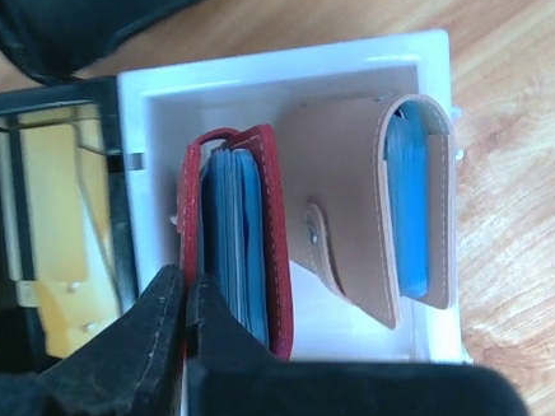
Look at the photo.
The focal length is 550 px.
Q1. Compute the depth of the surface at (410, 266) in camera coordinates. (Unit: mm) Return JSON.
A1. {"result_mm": 188}

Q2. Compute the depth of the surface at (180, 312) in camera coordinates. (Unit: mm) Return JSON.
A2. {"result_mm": 108}

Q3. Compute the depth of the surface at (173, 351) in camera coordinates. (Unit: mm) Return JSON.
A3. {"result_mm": 91}

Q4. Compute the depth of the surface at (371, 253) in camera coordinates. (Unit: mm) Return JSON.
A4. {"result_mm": 191}

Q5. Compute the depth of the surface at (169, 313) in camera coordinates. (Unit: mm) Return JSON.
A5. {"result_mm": 104}

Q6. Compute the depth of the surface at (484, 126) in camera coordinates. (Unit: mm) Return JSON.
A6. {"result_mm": 265}

